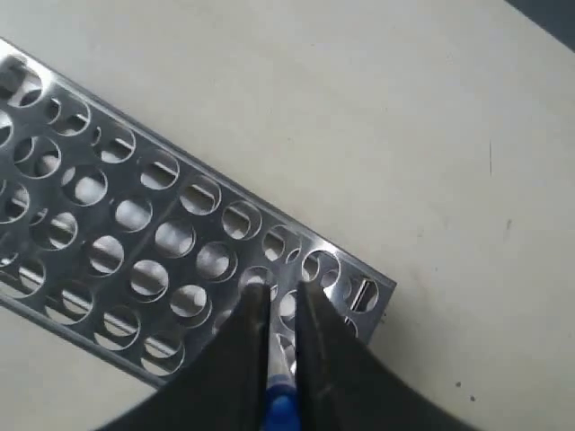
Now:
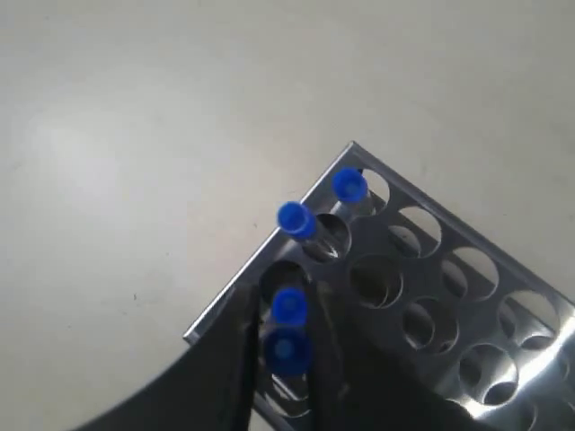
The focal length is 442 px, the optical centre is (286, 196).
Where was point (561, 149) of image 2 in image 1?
[211, 27]
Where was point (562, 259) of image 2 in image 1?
[212, 114]
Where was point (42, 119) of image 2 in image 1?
out of view
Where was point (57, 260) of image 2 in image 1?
out of view
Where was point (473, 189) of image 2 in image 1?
[142, 63]
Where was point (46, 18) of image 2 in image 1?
out of view
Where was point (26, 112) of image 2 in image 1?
out of view
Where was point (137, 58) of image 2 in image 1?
out of view
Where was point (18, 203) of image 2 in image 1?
out of view
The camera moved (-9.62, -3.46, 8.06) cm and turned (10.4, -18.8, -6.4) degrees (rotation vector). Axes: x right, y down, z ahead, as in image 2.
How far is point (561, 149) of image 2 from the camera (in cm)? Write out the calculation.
Same point in image 1: (211, 27)
Lens distortion: small
Without the rotation = (211, 27) rotated by (-10.4, 18.8, 6.4) degrees = (372, 115)
Shift in x = 372 - 561 = -189 px
Pixels from centre = 372 - 286 = 86 px
Depth = (focal length * move right - pixels from centre * move ahead) / shift = (442 * (-9.62) - 86 * 8.06) / (-189) = (-4252.04 - 693.16) / (-189) = -4945.2 / (-189) = 26.2 cm
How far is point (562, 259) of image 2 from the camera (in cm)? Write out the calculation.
Same point in image 1: (212, 114)
Lens distortion: small
Without the rotation = (212, 114) rotated by (-10.4, 18.8, 6.4) degrees = (363, 196)
Shift in x = 363 - 562 = -199 px
Pixels from centre = 363 - 286 = 77 px
Depth = (focal length * move right - pixels from centre * move ahead) / shift = (442 * (-9.62) - 77 * 8.06) / (-199) = (-4252.04 - 620.62) / (-199) = -4872.66 / (-199) = 24.5 cm
